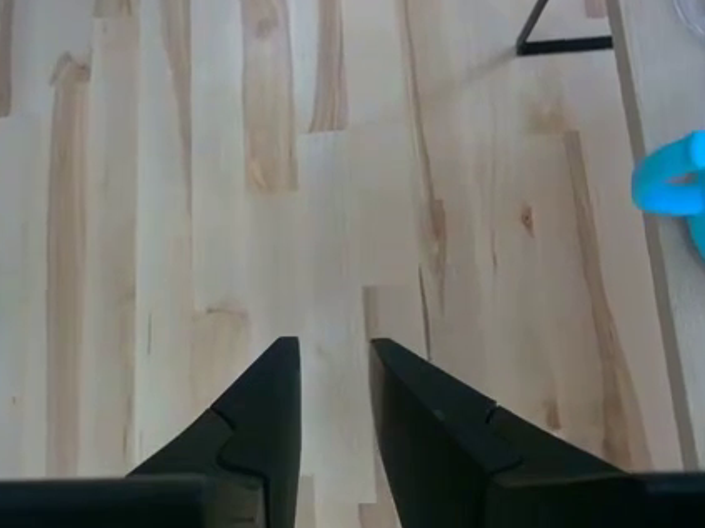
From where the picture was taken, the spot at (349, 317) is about 41.6 centimeters away.
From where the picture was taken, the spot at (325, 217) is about 43.2 centimeters away.
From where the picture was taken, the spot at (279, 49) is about 46.1 centimeters away.
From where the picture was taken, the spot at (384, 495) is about 39.0 centimeters away.
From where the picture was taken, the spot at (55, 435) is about 39.6 centimeters away.
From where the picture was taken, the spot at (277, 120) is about 44.8 centimeters away.
